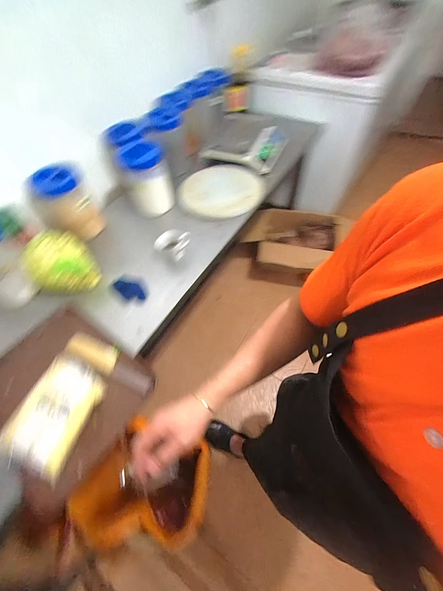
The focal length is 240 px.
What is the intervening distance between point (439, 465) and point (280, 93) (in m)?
1.980

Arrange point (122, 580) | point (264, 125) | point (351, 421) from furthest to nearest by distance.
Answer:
point (264, 125), point (122, 580), point (351, 421)

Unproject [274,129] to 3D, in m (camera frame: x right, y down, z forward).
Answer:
(0.294, -0.922, 1.329)

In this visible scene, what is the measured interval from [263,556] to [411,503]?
128.2cm

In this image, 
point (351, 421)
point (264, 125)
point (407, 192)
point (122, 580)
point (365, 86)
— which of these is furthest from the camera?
point (365, 86)

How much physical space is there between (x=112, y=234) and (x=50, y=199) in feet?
0.773

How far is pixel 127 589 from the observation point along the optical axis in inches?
36.34

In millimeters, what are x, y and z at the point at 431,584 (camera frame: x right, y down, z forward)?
(144, 198, 160)

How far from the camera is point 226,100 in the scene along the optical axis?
1.519 metres

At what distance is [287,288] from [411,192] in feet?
5.364

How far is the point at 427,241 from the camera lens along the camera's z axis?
0.625 feet

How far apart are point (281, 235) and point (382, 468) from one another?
1809 millimetres

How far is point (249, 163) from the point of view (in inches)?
45.82

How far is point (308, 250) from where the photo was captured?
5.153ft

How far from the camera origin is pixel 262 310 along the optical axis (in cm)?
174.5

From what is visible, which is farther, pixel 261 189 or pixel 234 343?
pixel 234 343

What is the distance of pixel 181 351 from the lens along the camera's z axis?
1.615 m

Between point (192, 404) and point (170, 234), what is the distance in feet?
2.146

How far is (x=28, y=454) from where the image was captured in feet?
1.748

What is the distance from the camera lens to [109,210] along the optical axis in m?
0.978

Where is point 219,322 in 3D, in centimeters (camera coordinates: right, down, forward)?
(-1.2, 19.6, 171.1)

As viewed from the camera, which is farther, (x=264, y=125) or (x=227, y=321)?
(x=227, y=321)

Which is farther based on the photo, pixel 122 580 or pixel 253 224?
pixel 253 224
